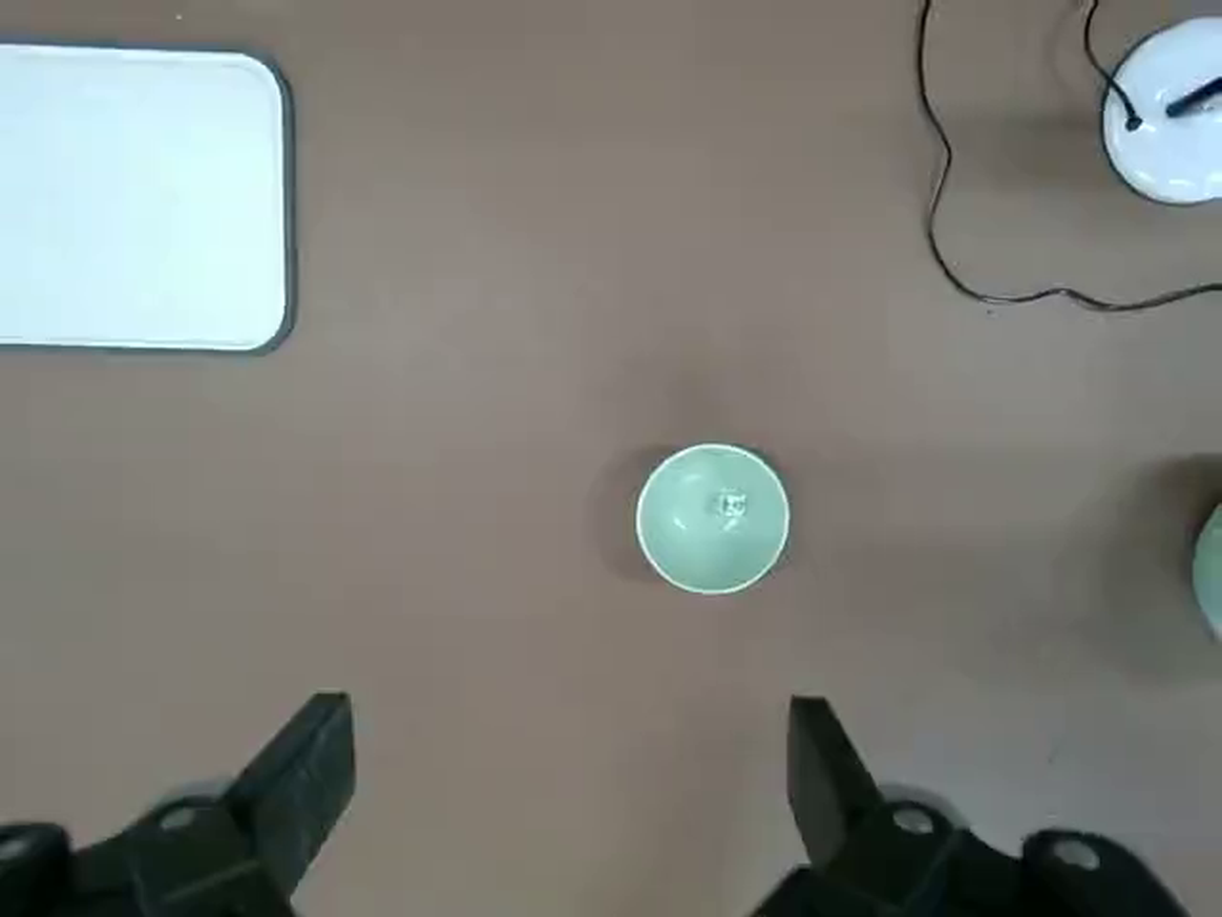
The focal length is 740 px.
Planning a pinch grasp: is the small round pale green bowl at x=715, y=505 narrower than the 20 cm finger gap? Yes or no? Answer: Yes.
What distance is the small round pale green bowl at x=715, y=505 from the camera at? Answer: About 628 mm.
